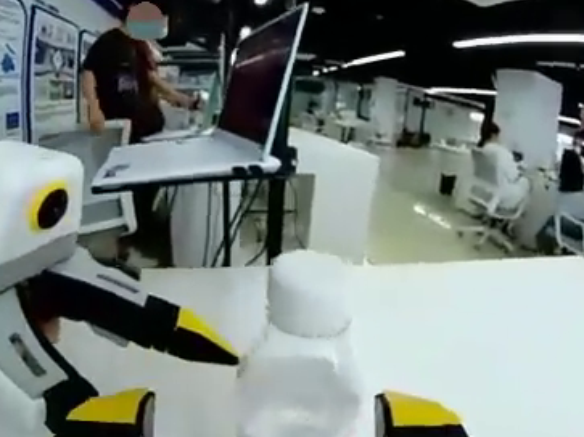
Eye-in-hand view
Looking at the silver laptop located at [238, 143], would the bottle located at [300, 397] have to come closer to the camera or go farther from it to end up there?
Farther.
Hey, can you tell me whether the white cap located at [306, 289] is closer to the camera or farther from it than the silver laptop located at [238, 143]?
Closer.
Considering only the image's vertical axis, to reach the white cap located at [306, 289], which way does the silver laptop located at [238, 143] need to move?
Down.
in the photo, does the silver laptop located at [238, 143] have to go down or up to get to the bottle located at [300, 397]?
Down.
